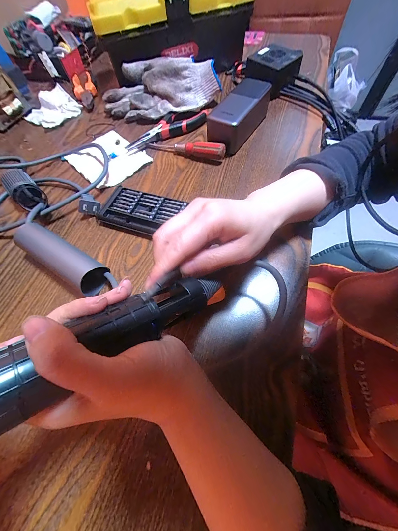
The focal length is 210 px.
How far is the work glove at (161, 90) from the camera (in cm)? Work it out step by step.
Edge pixels: (102, 98), (219, 80)
Real span ≈ 22.1 cm
Span in the image = sqrt((219 - 102)^2 + (98 - 80)^2) = 118 px
Distance = focal length * real span / span in the image = 210 * 22.1 / 118 = 39.3 cm
